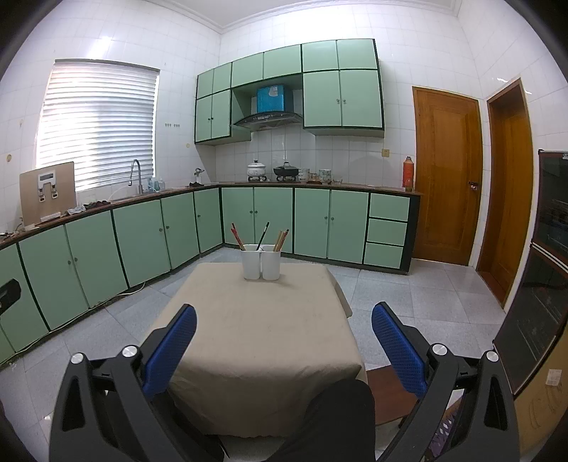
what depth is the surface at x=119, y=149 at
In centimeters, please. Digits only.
165.2
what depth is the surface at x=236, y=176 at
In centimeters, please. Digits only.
298.1
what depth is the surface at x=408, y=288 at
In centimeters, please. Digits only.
166.5
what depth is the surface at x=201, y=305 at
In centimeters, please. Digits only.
66.2
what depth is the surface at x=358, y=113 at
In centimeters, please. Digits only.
170.5
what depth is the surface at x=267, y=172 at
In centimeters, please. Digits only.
277.2
